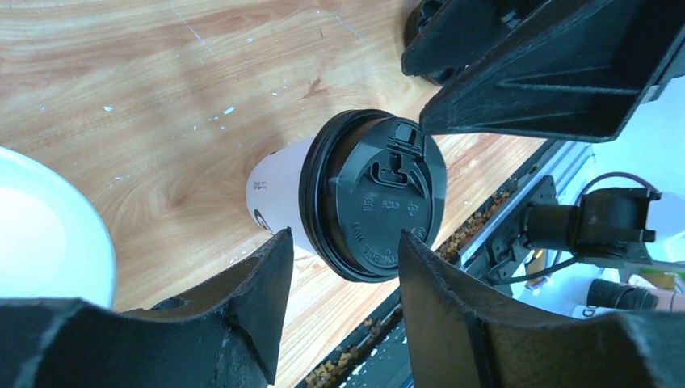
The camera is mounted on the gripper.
3D dist the point at (640,131) to the point at (354,221) (millimetres) = 704
lens-to-point at (266,253) distance (millimetres) = 112
greater camera distance (the point at (502,242), the point at (640,131)) = point at (640,131)
camera range to the point at (354,221) (millimetres) = 159
